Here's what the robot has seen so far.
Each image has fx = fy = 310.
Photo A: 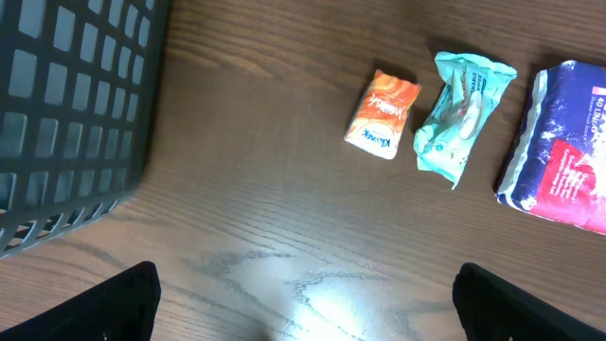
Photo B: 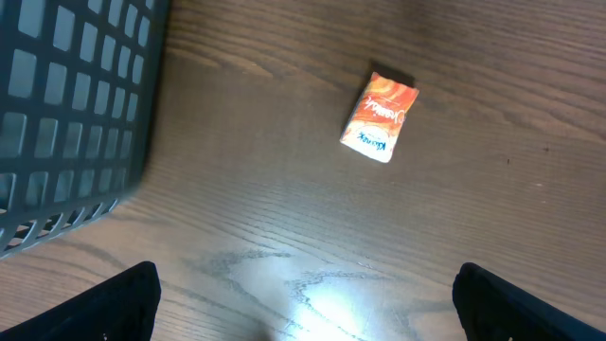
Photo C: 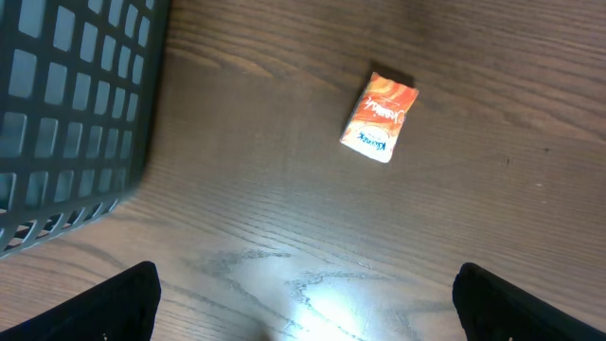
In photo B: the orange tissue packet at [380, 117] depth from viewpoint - 0.286 metres.
